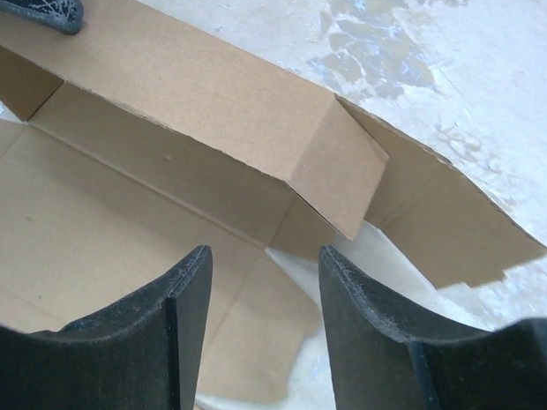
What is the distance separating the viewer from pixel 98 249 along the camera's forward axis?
0.734ft

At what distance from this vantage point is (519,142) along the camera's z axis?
0.872 feet

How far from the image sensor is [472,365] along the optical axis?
44mm

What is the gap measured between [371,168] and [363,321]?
0.317 ft

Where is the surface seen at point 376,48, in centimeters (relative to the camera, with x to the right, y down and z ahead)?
(7.5, -11.4, 28.1)

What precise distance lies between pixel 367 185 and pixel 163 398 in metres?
0.115

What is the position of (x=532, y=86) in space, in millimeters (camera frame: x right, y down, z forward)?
(189, -86, 281)

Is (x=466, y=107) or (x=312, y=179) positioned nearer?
(x=312, y=179)

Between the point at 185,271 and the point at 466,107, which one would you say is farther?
the point at 466,107

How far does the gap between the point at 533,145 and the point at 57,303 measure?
32.2 cm

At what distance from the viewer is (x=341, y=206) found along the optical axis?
0.154 meters

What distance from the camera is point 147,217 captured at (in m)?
0.232

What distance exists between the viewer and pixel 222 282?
0.223 meters

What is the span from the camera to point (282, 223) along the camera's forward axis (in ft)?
0.776

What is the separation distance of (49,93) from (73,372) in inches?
9.82

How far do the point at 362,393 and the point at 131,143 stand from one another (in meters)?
0.214

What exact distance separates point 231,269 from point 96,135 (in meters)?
0.123

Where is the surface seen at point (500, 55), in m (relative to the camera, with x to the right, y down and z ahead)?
(0.169, -0.111, 0.287)

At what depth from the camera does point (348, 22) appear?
28.6 cm

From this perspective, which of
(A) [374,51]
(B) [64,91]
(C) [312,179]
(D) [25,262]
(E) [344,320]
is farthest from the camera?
(A) [374,51]

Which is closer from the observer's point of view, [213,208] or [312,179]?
[312,179]

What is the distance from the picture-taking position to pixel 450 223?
17.7 centimetres

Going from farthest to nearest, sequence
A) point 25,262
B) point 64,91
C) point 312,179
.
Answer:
point 64,91
point 25,262
point 312,179
